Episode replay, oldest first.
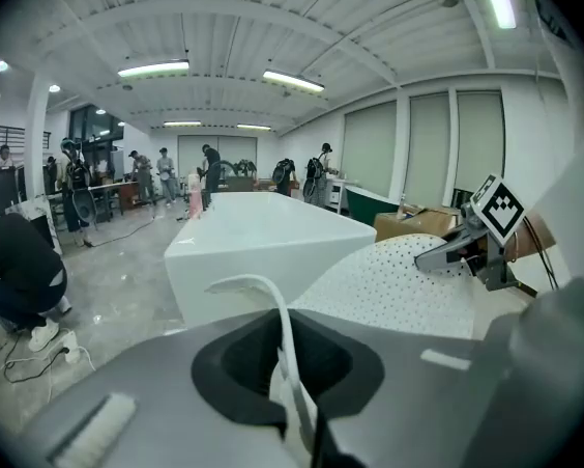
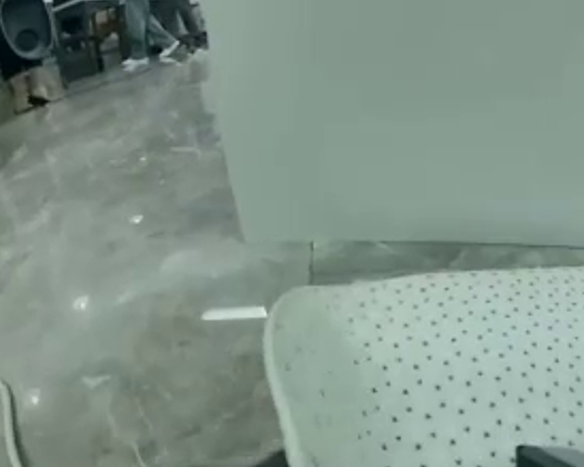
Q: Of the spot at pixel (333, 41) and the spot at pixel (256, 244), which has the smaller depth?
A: The spot at pixel (333, 41).
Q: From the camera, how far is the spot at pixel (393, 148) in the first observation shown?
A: It's roughly 2.68 metres from the lens.
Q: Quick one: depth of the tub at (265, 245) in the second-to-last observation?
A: Maybe 0.41 metres.
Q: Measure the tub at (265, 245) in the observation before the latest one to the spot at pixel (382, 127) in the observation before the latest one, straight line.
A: Somewhere around 3.89 metres.
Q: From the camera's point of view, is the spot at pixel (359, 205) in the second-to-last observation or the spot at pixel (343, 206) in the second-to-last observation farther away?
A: The spot at pixel (343, 206) in the second-to-last observation, by depth.
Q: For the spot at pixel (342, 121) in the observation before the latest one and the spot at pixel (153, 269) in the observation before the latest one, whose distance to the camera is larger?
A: The more distant is the spot at pixel (342, 121) in the observation before the latest one.
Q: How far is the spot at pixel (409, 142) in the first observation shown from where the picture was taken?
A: 2.37 metres.
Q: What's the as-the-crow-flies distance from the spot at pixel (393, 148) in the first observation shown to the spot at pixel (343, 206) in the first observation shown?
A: It's about 1.70 metres.
